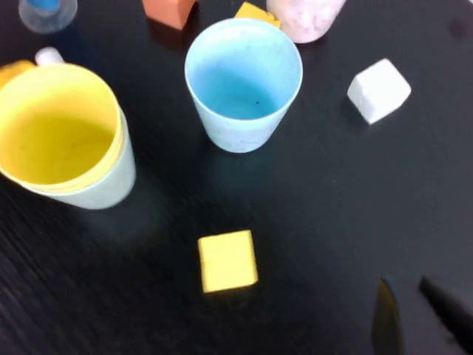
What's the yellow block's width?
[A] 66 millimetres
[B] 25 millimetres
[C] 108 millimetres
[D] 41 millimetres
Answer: [D] 41 millimetres
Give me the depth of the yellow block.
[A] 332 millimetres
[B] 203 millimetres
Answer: [A] 332 millimetres
